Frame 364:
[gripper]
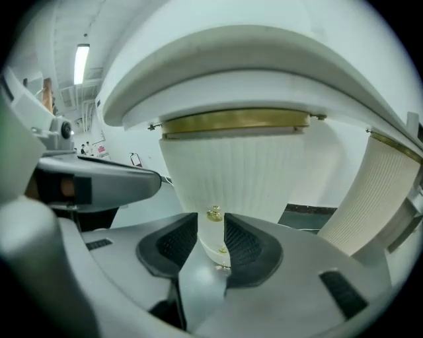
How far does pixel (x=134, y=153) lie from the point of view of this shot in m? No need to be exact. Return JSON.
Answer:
{"value_m": 1.5}
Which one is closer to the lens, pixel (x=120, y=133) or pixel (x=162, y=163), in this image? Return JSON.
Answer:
{"value": "pixel (x=162, y=163)"}
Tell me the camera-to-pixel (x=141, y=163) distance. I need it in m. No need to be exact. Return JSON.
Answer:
{"value_m": 1.5}
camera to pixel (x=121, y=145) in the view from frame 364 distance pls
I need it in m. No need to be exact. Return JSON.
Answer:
{"value_m": 1.7}
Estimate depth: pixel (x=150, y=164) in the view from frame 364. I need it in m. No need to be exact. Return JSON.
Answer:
{"value_m": 1.4}
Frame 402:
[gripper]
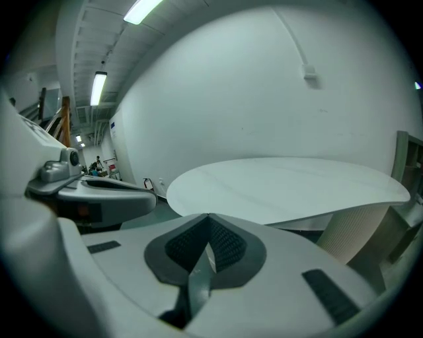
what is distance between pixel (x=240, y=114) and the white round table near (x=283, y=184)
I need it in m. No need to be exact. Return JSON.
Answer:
{"value_m": 0.6}
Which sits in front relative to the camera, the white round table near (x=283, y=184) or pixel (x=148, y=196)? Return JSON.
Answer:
{"value": "pixel (x=148, y=196)"}
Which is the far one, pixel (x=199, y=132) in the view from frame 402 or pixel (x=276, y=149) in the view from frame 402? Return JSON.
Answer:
{"value": "pixel (x=199, y=132) in the view from frame 402"}
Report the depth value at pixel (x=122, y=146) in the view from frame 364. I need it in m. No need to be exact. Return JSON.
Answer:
{"value_m": 1.7}
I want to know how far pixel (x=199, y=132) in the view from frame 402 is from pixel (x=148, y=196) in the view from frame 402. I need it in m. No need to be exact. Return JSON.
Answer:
{"value_m": 0.9}
